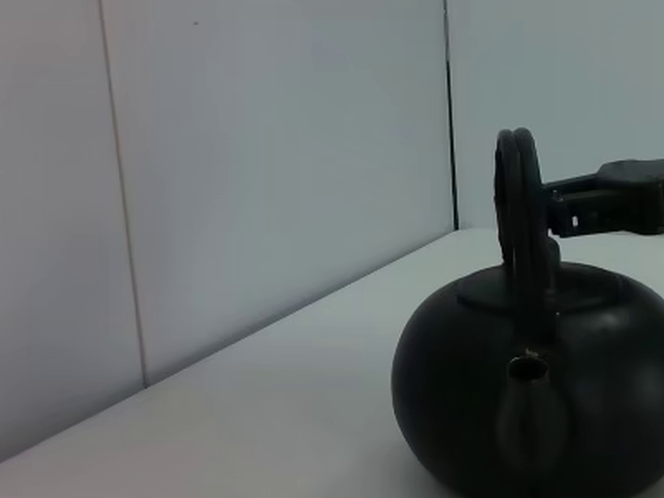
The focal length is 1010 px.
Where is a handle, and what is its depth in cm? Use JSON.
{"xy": [517, 196], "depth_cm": 41.0}
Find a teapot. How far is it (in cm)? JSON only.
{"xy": [548, 386], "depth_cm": 39.8}
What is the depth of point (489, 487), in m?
0.416
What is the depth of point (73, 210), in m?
0.560
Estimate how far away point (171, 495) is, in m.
0.469
